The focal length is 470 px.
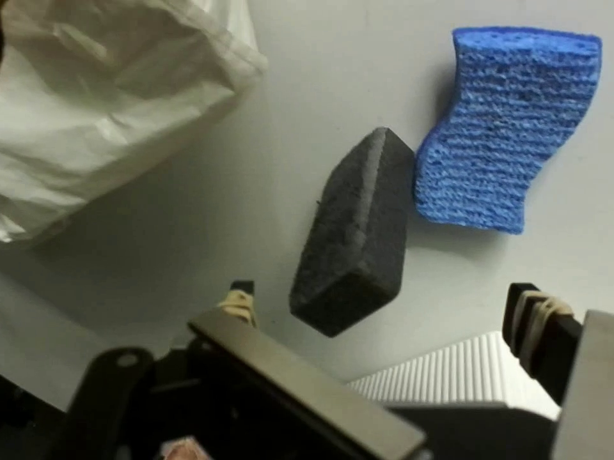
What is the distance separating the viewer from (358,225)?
202 millimetres

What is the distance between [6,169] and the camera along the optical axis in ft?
0.643

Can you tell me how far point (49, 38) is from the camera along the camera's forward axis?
0.565 feet

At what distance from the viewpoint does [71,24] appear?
16.6 centimetres

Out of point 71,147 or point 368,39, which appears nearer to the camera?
point 71,147

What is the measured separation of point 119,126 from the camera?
0.182m

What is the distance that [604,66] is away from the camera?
237mm

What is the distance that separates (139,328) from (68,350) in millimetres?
138

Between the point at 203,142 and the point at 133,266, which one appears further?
the point at 133,266

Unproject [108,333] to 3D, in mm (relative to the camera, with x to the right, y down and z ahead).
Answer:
(-215, 112, 502)

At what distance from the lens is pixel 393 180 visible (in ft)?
0.797

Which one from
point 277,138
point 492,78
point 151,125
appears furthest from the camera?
point 277,138

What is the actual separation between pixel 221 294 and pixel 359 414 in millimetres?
344

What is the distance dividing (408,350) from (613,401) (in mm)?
316

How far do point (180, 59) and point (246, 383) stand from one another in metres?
0.119

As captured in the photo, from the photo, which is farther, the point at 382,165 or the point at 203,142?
the point at 203,142

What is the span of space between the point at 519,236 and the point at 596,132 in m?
0.076

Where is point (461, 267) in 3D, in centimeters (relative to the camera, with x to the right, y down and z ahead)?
(10.7, 2.6, 32.8)

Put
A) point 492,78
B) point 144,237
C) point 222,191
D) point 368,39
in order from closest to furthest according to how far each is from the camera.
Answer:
1. point 492,78
2. point 368,39
3. point 222,191
4. point 144,237

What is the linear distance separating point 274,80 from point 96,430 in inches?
9.39

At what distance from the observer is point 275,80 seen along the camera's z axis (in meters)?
0.283

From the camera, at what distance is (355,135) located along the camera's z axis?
290mm

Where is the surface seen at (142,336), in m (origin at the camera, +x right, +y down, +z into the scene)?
(-0.172, 0.112, 0.486)
